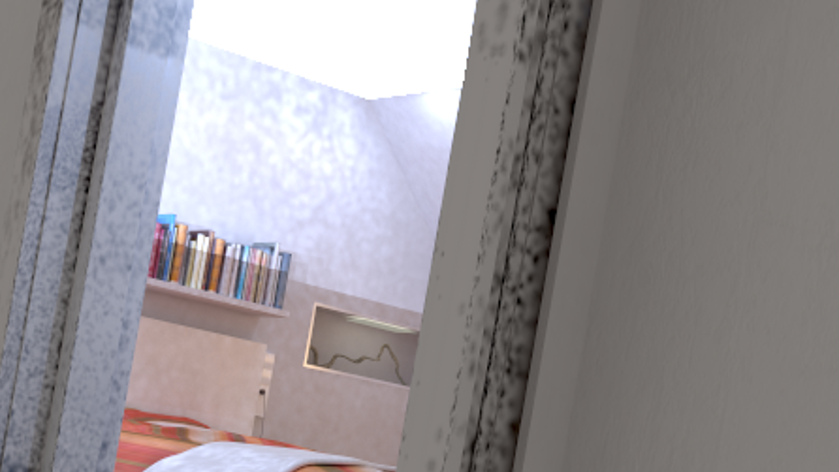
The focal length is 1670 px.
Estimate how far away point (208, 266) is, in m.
7.035
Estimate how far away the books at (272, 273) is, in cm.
728.5
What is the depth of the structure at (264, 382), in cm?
746.3
